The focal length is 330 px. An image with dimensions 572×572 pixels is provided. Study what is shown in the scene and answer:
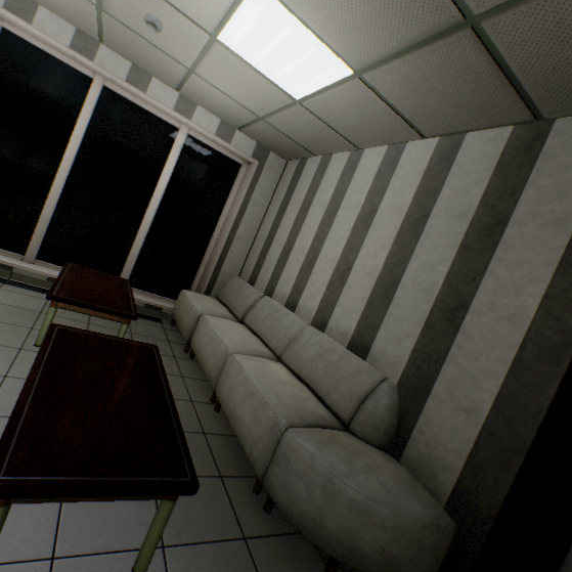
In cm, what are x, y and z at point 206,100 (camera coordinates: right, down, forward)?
(-112, -260, 455)

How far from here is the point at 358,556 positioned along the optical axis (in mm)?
1911

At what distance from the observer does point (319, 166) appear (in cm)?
473

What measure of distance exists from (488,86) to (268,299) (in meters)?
3.26

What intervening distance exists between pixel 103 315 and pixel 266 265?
8.07 ft

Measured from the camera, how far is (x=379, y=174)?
3610 millimetres

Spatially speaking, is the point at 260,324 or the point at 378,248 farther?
the point at 260,324

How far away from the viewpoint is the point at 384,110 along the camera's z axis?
2.99m

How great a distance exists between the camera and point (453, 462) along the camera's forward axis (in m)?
2.13

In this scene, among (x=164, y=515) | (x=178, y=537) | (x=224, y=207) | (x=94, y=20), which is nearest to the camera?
(x=164, y=515)

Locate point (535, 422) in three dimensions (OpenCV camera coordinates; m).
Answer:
(1.41, 0.77, 1.86)

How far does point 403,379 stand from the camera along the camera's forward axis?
260cm

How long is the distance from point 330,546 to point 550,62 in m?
3.09

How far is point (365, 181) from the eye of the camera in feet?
12.3

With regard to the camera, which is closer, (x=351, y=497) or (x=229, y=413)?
(x=351, y=497)

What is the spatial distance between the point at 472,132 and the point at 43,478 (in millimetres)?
3589

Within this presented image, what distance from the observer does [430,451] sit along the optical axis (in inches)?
89.4

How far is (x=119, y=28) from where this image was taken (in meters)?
3.56

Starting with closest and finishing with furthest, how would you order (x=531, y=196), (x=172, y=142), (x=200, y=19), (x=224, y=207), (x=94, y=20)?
(x=531, y=196) < (x=200, y=19) < (x=94, y=20) < (x=172, y=142) < (x=224, y=207)

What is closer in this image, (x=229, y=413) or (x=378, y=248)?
(x=229, y=413)

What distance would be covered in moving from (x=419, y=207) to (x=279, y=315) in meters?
2.03

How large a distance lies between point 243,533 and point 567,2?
3323mm

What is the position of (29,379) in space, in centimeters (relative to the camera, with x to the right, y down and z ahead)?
(-136, 49, 175)
